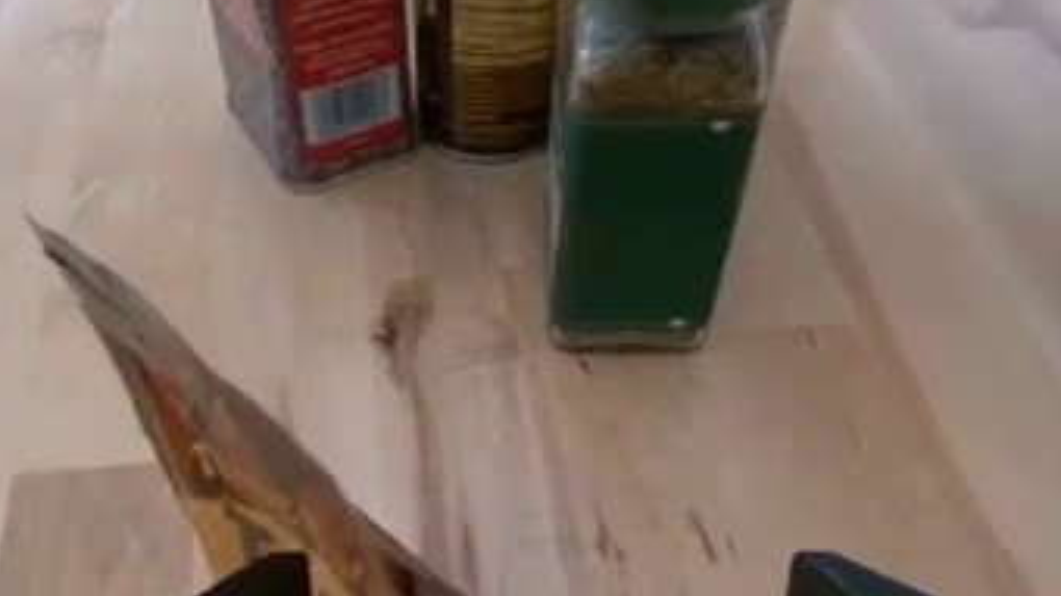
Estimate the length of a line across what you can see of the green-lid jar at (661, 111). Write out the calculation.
Real span ≈ 4.2 cm
Opposite edges: (558, 104), (757, 119)
Apparent span = √((757 - 558)² + (119 - 104)²) = 200 px
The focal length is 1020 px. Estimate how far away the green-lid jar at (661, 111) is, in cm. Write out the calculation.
Depth = focal length × real span / apparent span = 1020 × 4.2 / 200 = 21.4 cm
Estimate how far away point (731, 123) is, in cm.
21.2
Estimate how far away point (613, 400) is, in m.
0.255
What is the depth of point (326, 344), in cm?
26.8
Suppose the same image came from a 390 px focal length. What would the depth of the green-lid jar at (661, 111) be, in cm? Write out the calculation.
Depth = focal length × real span / apparent span = 390 × 4.2 / 200 = 8.2 cm
